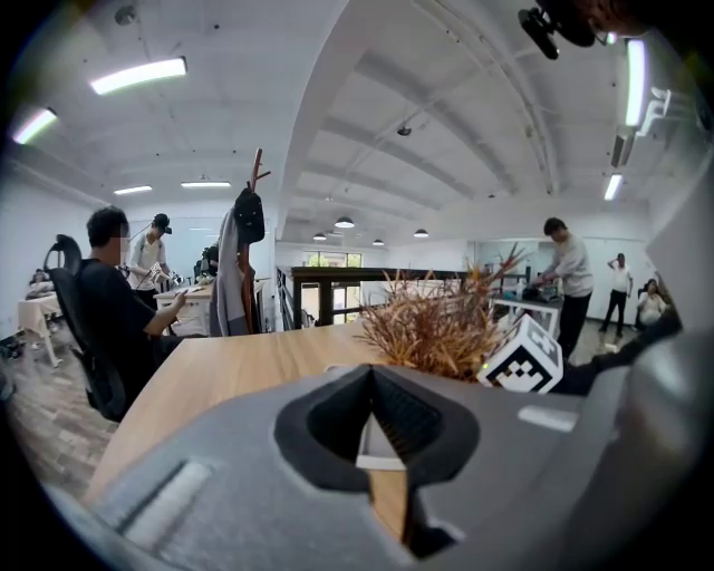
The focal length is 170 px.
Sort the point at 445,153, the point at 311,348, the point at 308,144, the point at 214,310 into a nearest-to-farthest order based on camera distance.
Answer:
the point at 311,348 → the point at 214,310 → the point at 308,144 → the point at 445,153

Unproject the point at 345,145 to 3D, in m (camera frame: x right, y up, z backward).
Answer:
(-0.366, 2.964, -3.026)

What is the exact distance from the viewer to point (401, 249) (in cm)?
672.2

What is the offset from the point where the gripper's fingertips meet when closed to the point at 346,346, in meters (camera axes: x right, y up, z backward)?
(-0.062, -0.166, -0.445)

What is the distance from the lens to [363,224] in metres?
6.466

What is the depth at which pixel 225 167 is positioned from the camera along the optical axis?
10.122 ft

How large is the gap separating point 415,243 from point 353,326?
640.2 centimetres

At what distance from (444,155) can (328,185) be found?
3230 millimetres

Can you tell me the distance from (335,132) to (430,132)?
5.951 ft

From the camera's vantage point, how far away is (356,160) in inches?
141.09

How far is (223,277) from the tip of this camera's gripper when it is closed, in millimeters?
952

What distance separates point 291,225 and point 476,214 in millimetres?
6704

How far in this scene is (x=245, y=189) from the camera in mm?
717

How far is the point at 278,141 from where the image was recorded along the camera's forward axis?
2655 mm

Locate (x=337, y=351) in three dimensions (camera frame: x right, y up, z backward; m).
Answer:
(-0.079, -0.222, -0.512)

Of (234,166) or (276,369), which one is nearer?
(276,369)

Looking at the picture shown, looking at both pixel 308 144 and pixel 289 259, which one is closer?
pixel 308 144

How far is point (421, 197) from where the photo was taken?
5342 millimetres

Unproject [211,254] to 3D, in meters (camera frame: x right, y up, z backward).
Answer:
(-2.648, 0.491, -2.353)

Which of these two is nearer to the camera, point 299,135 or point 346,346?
point 346,346

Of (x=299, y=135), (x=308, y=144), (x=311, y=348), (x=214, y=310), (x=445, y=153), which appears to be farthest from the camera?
(x=445, y=153)

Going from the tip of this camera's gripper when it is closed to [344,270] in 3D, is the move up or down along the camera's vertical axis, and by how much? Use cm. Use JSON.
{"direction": "up", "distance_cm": 12.0}

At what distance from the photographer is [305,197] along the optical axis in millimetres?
4881

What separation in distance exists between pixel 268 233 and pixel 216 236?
1.485 meters

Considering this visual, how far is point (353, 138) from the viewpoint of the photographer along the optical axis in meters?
2.690

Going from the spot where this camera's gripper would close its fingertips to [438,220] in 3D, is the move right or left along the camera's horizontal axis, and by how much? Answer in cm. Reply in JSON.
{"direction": "right", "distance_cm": 293.8}

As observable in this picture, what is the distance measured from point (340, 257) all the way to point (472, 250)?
5.023 meters
